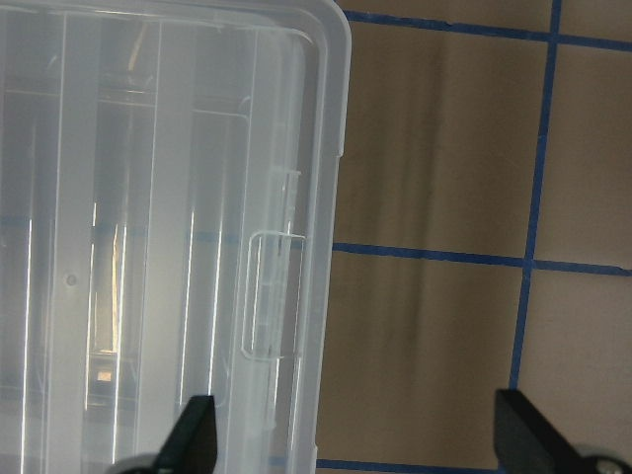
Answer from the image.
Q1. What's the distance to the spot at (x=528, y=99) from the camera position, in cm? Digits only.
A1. 48.2

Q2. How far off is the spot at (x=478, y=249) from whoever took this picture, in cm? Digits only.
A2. 49.2

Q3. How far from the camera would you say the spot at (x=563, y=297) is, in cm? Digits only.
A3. 50.0

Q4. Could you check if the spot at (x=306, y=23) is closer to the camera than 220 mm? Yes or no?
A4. no

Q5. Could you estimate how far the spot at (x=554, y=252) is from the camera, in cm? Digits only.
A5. 49.6

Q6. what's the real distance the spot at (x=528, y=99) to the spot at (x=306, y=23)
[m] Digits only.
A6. 0.295

